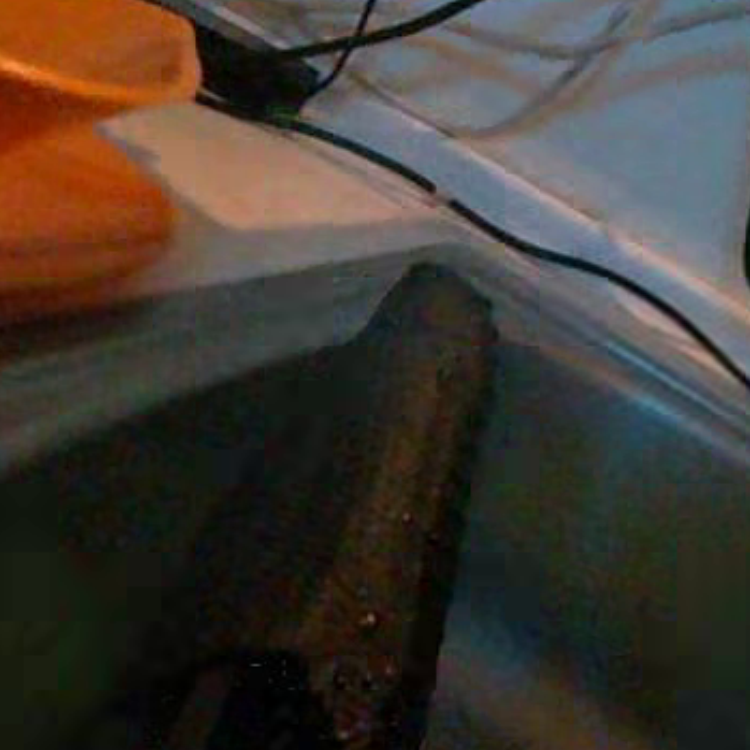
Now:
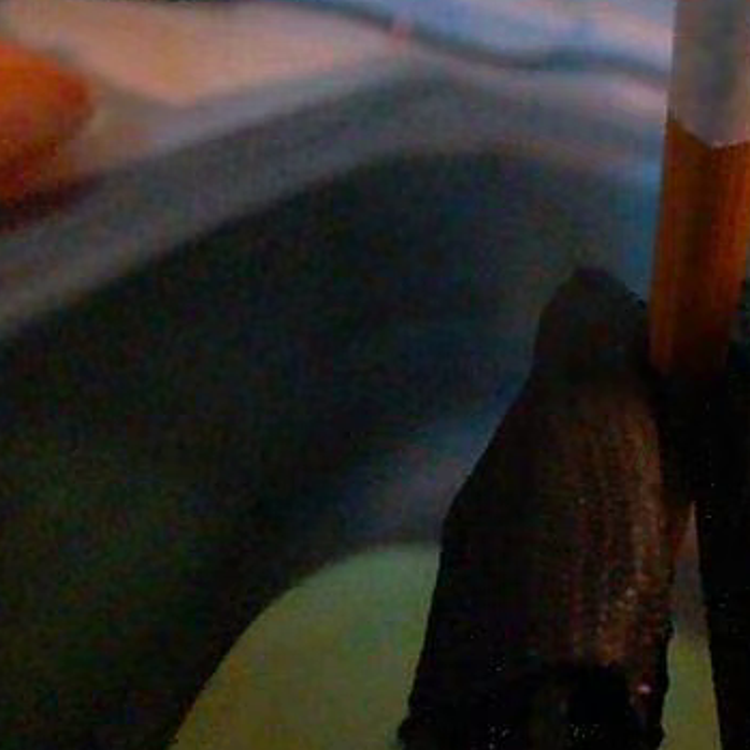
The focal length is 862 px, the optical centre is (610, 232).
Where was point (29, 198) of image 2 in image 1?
[93, 312]
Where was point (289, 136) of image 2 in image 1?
[324, 290]
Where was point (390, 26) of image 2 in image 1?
[431, 194]
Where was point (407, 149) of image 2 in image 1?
hidden
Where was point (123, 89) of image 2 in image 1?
[187, 206]
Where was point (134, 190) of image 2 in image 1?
[183, 320]
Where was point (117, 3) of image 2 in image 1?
[194, 111]
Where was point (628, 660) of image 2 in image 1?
on the gripper
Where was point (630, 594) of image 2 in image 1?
on the gripper
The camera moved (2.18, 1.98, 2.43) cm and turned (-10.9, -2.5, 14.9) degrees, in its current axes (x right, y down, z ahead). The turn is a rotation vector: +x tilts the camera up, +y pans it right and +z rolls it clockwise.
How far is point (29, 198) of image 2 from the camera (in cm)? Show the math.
Same point in image 1: (93, 312)
Lens distortion: small
Corrected for the turn = (93, 312) rotated by (10.9, 2.5, -14.9) degrees = (164, 270)
Disparity in x = 164 − 29 = 135 px
Pixels from centre = 164 − 610 = -446 px
Depth = (focal length × move right − pixels from centre × move ahead) / disparity = (862 × 2.18 − (-446) × 2.43) / 135 = (1879.16 − (-1083.78)) / 135 = 2962.94 / 135 = 21.9 cm
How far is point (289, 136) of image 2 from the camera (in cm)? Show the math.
Same point in image 1: (324, 290)
Lens distortion: small
Corrected for the turn = (324, 290) rotated by (10.9, 2.5, -14.9) degrees = (369, 194)
Disparity in x = 369 − 289 = 80 px
Pixels from centre = 369 − 610 = -241 px
Depth = (focal length × move right − pixels from centre × move ahead) / disparity = (862 × 2.18 − (-241) × 2.43) / 80 = (1879.16 − (-585.63)) / 80 = 2464.79 / 80 = 30.8 cm
